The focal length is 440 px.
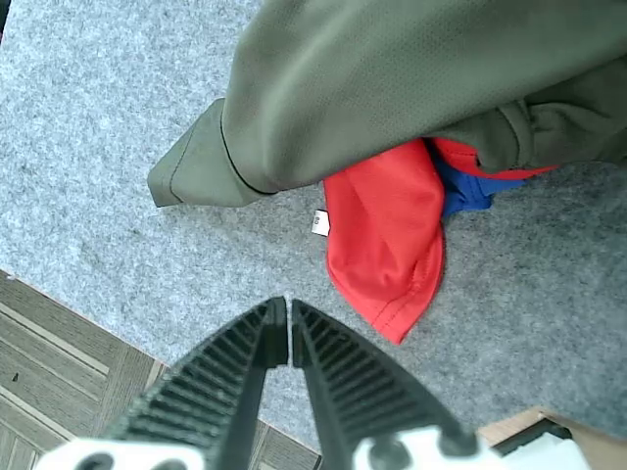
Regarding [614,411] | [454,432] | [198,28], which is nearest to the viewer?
[454,432]

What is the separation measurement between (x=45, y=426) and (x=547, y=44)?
54.74 inches

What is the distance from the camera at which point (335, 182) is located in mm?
244

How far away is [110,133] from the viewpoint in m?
0.305

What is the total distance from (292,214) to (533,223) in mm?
133

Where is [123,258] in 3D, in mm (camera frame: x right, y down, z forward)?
(-130, 16, 308)

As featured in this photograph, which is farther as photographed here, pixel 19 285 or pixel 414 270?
pixel 19 285

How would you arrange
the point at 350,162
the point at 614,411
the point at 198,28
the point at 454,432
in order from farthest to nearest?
the point at 198,28 > the point at 614,411 > the point at 350,162 > the point at 454,432

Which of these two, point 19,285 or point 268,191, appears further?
point 19,285

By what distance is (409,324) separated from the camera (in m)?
0.231

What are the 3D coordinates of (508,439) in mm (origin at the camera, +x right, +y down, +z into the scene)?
(109, 112, 245)

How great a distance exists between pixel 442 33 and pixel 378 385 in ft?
0.363

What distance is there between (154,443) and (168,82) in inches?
10.23

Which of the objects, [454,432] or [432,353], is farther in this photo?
[432,353]

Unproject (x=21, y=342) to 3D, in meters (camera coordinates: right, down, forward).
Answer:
(-0.760, 0.279, 1.160)

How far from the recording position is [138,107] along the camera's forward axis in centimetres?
29.7

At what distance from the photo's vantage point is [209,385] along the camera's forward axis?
95 mm

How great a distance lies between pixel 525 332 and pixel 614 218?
7.2 cm

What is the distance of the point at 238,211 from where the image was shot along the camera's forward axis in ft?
0.920

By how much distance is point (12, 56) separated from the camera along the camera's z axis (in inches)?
12.91

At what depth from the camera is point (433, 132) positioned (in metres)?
0.153

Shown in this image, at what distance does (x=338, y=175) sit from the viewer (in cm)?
24.2

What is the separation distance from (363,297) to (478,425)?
0.310ft
